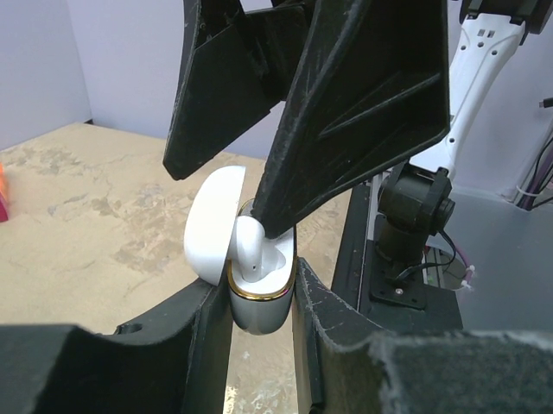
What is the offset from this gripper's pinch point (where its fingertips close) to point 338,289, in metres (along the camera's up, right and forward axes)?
(-0.081, 0.083, 0.298)

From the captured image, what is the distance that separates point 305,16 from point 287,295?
121mm

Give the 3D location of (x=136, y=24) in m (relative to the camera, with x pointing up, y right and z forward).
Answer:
(0.403, -0.315, 0.724)

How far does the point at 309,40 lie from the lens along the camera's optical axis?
100 mm

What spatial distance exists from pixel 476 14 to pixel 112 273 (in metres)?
0.546

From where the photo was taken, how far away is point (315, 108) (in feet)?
0.336

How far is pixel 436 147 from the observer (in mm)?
402

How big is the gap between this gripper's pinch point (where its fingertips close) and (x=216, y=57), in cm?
10.1

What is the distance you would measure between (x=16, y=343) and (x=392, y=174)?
43.2 cm

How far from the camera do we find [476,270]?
1.612ft

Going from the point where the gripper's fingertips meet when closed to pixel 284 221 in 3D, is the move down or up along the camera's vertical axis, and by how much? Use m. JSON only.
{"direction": "up", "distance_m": 0.021}

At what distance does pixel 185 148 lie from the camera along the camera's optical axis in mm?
166

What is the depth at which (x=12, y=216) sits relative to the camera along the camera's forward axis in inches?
19.93

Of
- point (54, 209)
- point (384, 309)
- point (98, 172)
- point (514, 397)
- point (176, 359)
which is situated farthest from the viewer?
point (98, 172)

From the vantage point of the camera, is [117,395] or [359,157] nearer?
[117,395]

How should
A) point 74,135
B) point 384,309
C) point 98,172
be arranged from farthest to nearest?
point 74,135 → point 98,172 → point 384,309

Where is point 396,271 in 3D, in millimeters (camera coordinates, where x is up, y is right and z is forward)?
(-85, 158, 464)

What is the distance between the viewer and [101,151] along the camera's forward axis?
2.339 feet

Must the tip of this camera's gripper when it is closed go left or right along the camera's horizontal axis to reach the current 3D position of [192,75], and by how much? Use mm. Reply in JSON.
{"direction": "left", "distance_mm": 34}

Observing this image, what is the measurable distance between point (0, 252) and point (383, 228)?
520 mm

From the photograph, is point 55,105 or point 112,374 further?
point 55,105

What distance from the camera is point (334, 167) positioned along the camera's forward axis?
0.120 meters

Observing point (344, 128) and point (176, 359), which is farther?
point (344, 128)

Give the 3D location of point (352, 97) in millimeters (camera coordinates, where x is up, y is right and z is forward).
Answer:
(37, 23, 111)

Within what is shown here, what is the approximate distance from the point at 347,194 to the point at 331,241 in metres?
0.161

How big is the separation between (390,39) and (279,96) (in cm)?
9.2

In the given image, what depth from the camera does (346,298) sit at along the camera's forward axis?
0.435 m
